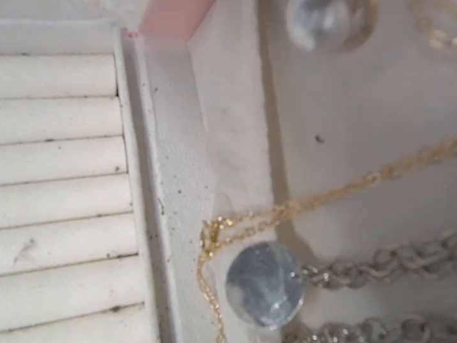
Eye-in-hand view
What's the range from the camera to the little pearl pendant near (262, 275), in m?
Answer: The camera is 0.093 m from the little pearl pendant near (262, 275).
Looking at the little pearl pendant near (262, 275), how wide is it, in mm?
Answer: roughly 17 mm
